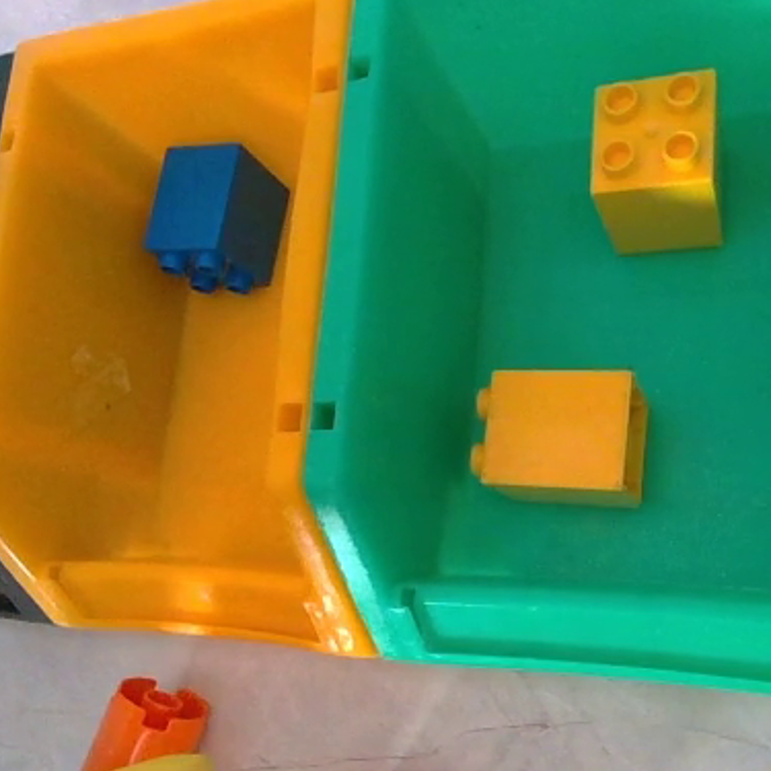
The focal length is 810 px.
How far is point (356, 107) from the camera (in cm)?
19.7
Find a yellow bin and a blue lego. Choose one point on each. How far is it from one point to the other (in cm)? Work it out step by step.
Yellow bin: pixel (124, 457), depth ~ 27.8 cm
Blue lego: pixel (221, 204), depth ~ 26.7 cm
Offset across the image ~ 9.1 cm
Depth offset = 27.8 - 26.7 = 1.1 cm
Total distance = sqrt(offset across the image**2 + depth offset**2) = sqrt(9.1**2 + 1.1**2) = 9.2 cm
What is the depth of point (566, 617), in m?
0.196
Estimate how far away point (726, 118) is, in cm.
24.4
